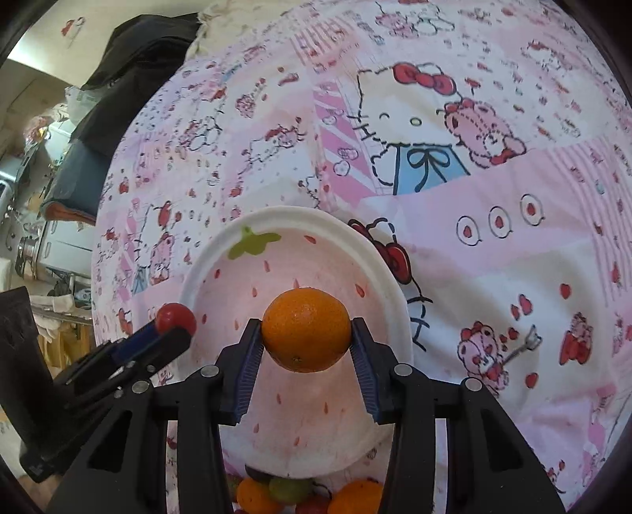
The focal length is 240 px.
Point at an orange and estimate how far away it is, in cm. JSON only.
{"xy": [306, 327], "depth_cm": 10.0}
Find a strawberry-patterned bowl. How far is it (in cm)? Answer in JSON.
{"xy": [306, 425], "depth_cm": 14.9}
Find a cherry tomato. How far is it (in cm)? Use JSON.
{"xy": [172, 314], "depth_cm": 15.1}
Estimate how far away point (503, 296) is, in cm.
9.4
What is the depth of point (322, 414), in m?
0.148
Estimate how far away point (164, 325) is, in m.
0.149
